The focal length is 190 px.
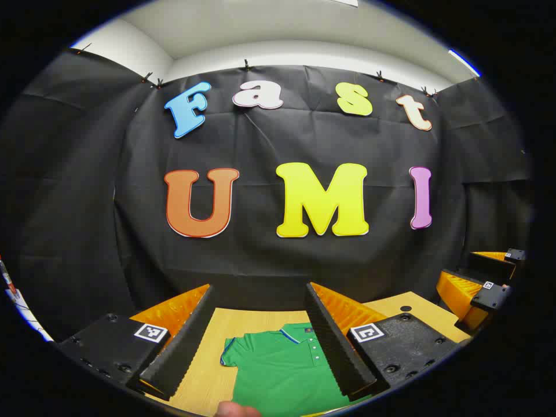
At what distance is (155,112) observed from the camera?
0.639 m

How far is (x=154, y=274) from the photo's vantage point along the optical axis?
23.75 inches

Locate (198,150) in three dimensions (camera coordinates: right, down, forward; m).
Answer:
(-0.317, -0.270, 0.665)

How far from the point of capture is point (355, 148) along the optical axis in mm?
688

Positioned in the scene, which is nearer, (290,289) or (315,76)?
(290,289)

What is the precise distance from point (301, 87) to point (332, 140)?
0.375m

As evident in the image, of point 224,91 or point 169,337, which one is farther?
point 224,91

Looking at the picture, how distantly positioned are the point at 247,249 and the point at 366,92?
1016 millimetres

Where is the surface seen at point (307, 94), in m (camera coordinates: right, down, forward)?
(0.153, -0.615, 0.715)

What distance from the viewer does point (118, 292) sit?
0.468m

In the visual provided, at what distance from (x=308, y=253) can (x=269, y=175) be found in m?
0.351

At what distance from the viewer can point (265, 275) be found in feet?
2.069

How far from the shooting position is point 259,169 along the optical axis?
2.203 feet

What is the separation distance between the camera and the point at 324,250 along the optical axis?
2.075 feet

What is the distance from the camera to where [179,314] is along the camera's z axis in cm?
8.4

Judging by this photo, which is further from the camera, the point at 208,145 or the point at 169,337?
the point at 208,145

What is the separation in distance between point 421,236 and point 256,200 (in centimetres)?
70.6
